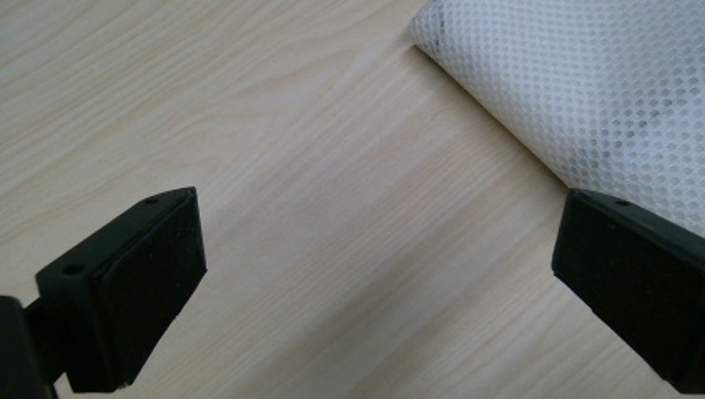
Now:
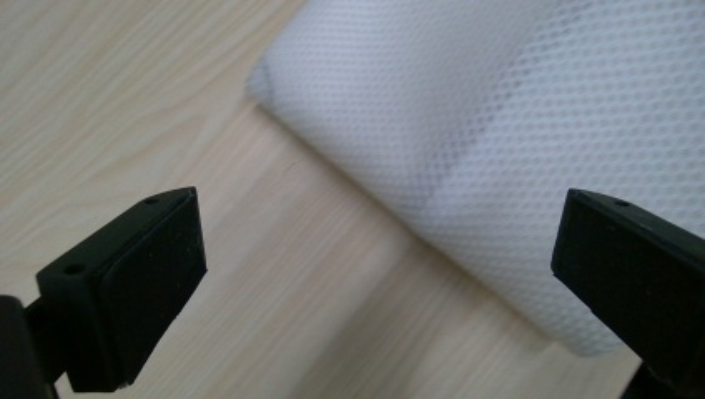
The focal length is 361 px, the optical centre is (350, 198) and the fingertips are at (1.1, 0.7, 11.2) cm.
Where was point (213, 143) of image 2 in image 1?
[363, 78]
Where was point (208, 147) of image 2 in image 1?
[358, 80]
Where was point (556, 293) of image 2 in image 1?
out of view
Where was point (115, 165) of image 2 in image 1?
[263, 84]
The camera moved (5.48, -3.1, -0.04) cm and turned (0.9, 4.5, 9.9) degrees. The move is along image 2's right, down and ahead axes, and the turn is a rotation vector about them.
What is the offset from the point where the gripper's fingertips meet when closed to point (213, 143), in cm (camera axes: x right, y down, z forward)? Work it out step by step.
In image 1: (363, 78)
Lens distortion: small
Corrected for the turn = (363, 78) rotated by (-0.9, -4.5, -9.9) degrees = (314, 86)
Shift in x = 314 - 213 = 101 px
Pixels from centre = 314 - 350 = -36 px
Depth = (focal length · move right - pixels from centre · move ahead) / shift = (361 · 5.48 - (-36) · (-0.04)) / 101 = (1978.28 - 1.44) / 101 = 1976.84 / 101 = 19.6 cm
Right of the camera = (x - centre x) · depth / focal length = (213 - 350) · 19.6 / 361 = -7.4 cm
Down from the camera = (y - centre y) · depth / focal length = (143 - 198) · 19.6 / 361 = -3.0 cm
From the fingertips = (right, down, depth) - fingertips = (-7.4, -3.0, 19.6) - (1.1, 0.7, 11.2) = (-8.5, -3.7, 8.4) cm
Between the fingers? no
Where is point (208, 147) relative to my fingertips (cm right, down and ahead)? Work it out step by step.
In image 1: (358, 80)
Lens distortion: small
Corrected for the turn = (358, 80) rotated by (-0.9, -4.5, -9.9) degrees = (310, 89)
Shift in x = 310 - 208 = 102 px
Pixels from centre = 310 - 350 = -40 px
Depth = (focal length · move right - pixels from centre · move ahead) / shift = (361 · 5.48 - (-40) · (-0.04)) / 102 = (1978.28 - 1.6) / 102 = 1976.68 / 102 = 19.4 cm
Right of the camera = (x - centre x) · depth / focal length = (208 - 350) · 19.4 / 361 = -7.6 cm
Down from the camera = (y - centre y) · depth / focal length = (147 - 198) · 19.4 / 361 = -2.7 cm
From the fingertips = (right, down, depth) - fingertips = (-7.6, -2.7, 19.4) - (1.1, 0.7, 11.2) = (-8.7, -3.4, 8.2) cm
Between the fingers? no
